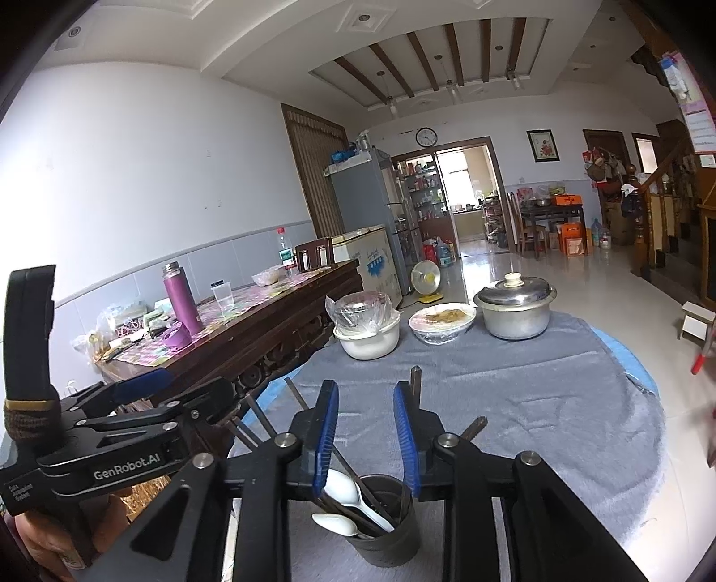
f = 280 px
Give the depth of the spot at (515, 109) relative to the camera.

2.99 metres

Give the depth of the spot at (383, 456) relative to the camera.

0.38 metres

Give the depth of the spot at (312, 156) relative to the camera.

2.73 metres

